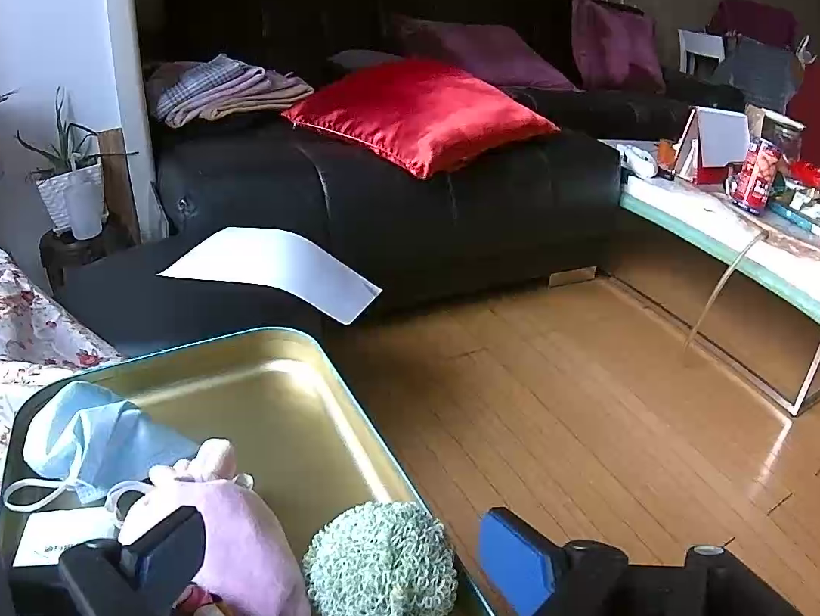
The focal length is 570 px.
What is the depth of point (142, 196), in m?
1.074
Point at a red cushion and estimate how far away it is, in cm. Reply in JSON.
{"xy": [428, 116], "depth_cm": 93.4}
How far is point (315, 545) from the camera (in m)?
0.214
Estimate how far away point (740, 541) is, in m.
0.633
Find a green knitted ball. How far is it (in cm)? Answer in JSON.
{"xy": [381, 564], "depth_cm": 19.0}
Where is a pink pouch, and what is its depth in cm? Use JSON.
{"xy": [251, 567], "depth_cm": 19.9}
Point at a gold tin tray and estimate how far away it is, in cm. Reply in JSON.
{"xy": [259, 389], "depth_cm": 35.9}
